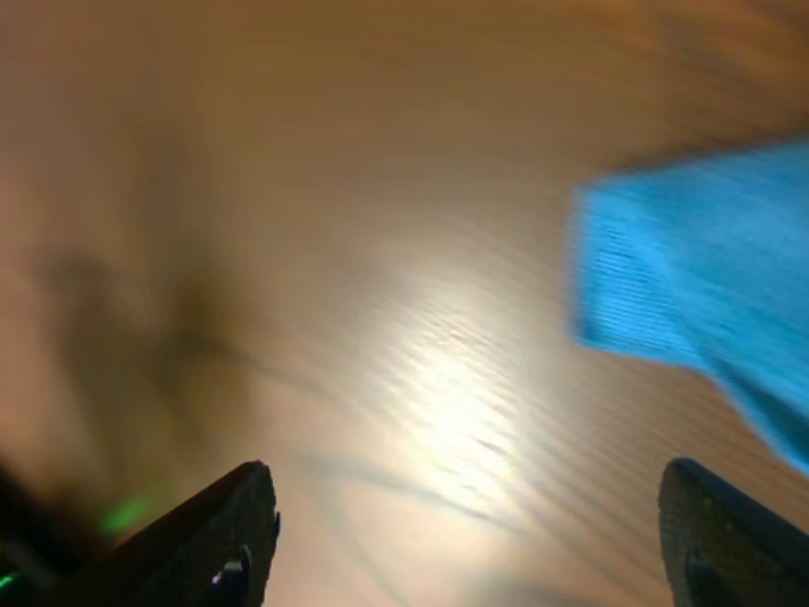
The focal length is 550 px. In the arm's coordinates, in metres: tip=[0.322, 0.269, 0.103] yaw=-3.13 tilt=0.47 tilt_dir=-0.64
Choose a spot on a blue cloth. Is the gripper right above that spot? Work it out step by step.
Blue cloth: pixel (792, 263)
Where the gripper would land: (578, 354)
Gap right in the image: about 0.064 m
Gap up in the image: about 0.035 m
Image right, in the arm's axes = (cos(yaw), sin(yaw)) = (cos(-3.13), sin(-3.13)) = (-1.000, -0.012)
Image up, in the arm's axes = (-sin(yaw), cos(yaw)) = (0.012, -1.000)
Move = gap right * image right + gap up * image up = 0.064 * (-1.000, -0.012) + 0.035 * (0.012, -1.000) = (-0.064, -0.036) m
New position = tip + move = (0.322, 0.269) + (-0.064, -0.036) = (0.258, 0.233) m
Distance to move = sqrt((-0.064)^2 + (-0.036)^2) = 0.073 m
Lined up (within 0.02 m)? 0.073 >= 0.02, so no
